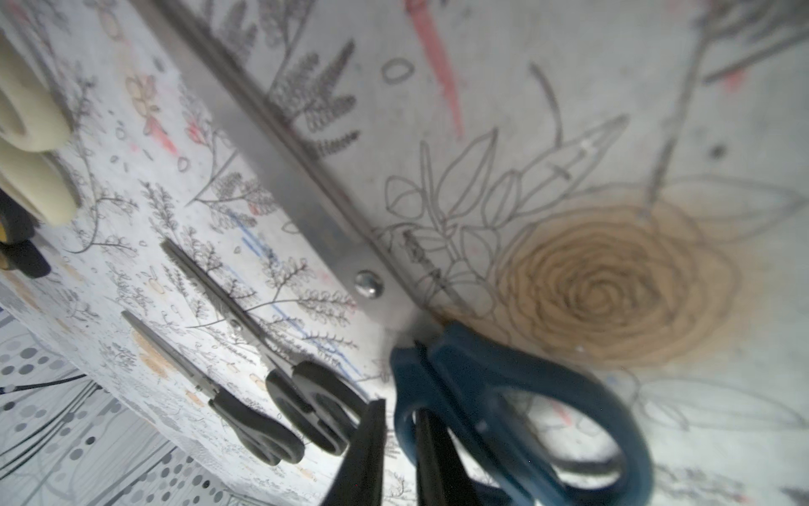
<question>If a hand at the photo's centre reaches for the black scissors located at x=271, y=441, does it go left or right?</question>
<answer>left</answer>
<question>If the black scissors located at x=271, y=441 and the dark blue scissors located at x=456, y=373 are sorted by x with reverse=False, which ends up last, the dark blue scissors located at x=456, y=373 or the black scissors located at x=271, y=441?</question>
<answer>the dark blue scissors</answer>
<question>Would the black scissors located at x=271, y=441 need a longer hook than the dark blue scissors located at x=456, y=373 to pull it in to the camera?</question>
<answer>yes</answer>
